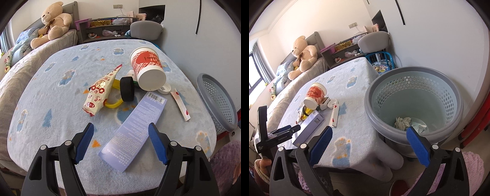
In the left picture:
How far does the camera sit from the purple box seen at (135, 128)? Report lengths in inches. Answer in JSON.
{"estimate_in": 5.2}

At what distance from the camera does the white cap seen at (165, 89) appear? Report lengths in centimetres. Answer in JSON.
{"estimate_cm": 22.4}

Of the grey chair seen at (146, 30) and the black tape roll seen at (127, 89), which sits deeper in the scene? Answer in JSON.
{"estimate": "grey chair"}

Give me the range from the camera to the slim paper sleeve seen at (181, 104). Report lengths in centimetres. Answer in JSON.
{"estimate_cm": 18.0}

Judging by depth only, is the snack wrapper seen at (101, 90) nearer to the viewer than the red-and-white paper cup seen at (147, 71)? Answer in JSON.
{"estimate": false}

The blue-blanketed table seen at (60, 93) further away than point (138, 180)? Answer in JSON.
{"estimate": true}

